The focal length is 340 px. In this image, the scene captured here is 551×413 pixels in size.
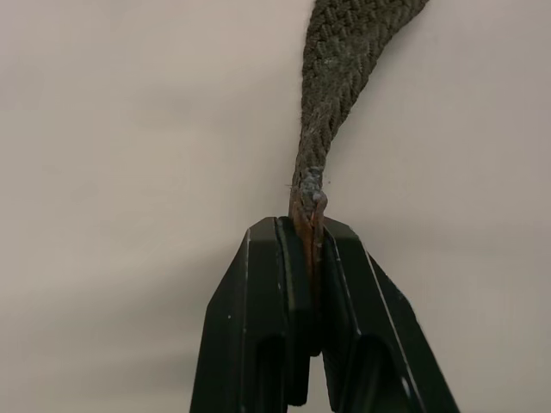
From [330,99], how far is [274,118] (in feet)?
0.075

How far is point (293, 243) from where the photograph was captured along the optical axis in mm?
72

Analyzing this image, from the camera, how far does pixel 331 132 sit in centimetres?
9.2

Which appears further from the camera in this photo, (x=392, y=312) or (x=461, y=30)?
(x=461, y=30)

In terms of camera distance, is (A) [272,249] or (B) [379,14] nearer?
(A) [272,249]

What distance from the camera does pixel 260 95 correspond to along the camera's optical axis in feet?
0.368

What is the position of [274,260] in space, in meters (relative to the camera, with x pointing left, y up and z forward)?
(0.000, -0.011, 0.067)

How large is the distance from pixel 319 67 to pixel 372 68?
0.051 ft

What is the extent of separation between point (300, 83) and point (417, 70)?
0.035 m

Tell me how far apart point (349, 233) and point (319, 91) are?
4.8cm

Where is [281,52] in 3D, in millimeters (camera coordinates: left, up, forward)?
(-2, 50, 108)

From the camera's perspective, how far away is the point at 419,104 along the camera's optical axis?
103mm

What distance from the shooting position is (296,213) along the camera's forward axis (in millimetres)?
78

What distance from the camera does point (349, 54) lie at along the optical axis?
3.85 inches

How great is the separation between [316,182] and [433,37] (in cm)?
6.1

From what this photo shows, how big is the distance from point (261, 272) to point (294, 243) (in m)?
0.011

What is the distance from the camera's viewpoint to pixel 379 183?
0.107 metres

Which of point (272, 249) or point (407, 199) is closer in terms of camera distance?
point (272, 249)

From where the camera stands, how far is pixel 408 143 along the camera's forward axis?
0.105m

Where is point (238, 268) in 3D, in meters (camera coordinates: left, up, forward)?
(0.007, -0.012, 0.067)

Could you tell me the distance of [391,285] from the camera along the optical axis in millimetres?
65
